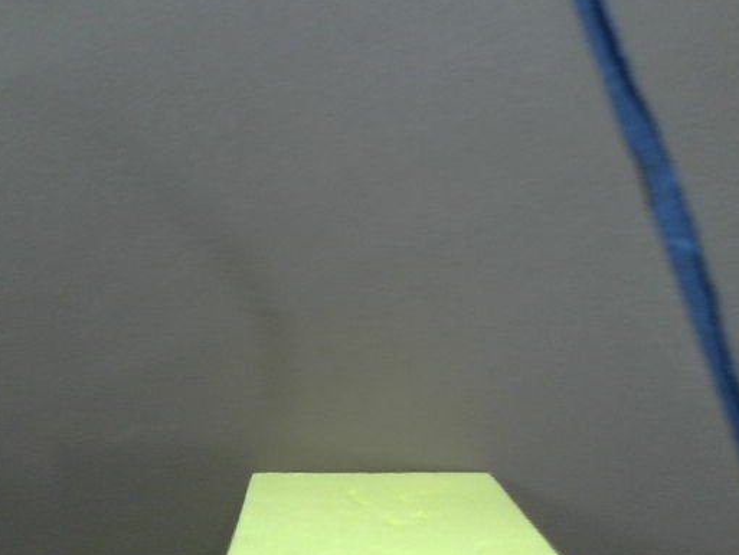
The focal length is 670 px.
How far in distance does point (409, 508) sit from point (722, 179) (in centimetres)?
11.5

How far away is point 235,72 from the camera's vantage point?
0.543ft

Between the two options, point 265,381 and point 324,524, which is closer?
point 324,524

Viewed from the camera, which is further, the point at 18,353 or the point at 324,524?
the point at 18,353

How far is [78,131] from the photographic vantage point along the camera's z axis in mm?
162

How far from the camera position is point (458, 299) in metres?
0.171

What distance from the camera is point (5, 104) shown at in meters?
0.161

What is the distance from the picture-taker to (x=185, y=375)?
16.5 centimetres

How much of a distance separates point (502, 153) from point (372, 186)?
0.112 feet

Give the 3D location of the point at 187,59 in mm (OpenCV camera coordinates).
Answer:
(-45, -54, 164)

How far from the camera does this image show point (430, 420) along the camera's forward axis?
17.1 cm

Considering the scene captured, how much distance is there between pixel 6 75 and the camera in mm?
161

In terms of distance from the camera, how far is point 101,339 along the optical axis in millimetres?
163

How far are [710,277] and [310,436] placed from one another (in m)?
0.110

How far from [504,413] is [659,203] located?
6.6 cm

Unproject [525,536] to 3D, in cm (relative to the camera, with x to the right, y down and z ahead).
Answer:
(2.9, 4.9, 12.7)

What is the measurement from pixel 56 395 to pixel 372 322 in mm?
80

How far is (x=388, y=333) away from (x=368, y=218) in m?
0.030

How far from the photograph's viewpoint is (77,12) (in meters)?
0.162

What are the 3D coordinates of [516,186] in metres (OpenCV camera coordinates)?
(0.037, -0.023, 0.172)

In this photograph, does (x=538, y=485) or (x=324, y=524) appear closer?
(x=324, y=524)
